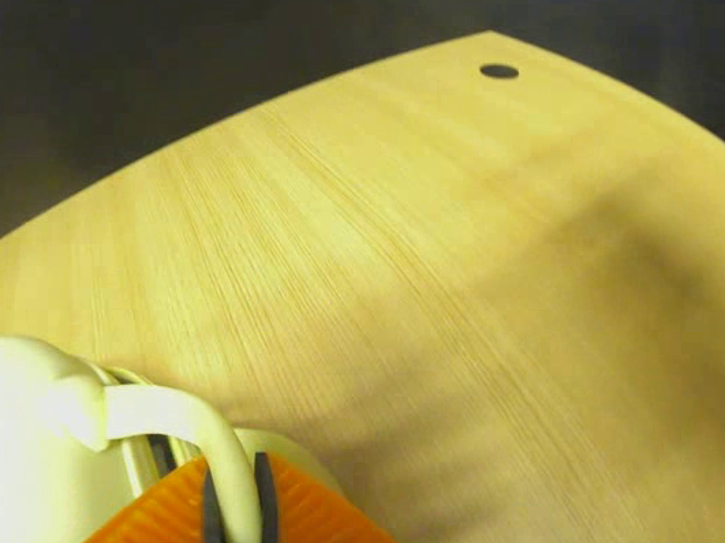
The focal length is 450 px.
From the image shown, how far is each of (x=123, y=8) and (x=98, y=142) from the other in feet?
0.666

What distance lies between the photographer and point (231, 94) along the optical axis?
0.503 m

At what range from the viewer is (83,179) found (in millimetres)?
478

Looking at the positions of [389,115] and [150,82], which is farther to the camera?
[389,115]

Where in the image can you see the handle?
(190, 434)

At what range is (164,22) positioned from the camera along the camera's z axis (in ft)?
1.197

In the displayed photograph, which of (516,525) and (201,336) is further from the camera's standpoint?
(201,336)

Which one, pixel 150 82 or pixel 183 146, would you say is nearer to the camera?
pixel 150 82

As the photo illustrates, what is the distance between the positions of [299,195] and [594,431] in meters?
0.365

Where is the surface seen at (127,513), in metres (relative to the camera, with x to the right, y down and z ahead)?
(-0.056, 0.073, 0.085)

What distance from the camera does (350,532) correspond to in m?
0.093

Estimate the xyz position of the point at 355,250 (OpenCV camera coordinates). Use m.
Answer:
(-0.006, -0.021, 0.386)

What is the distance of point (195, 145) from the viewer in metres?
0.538

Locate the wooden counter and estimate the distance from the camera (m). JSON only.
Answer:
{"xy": [436, 277], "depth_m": 0.354}

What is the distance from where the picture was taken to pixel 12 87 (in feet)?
1.034

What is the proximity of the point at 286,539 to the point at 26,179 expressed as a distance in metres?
0.564

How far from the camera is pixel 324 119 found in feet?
1.746

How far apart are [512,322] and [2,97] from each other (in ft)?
1.810

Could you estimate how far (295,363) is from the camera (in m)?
0.318
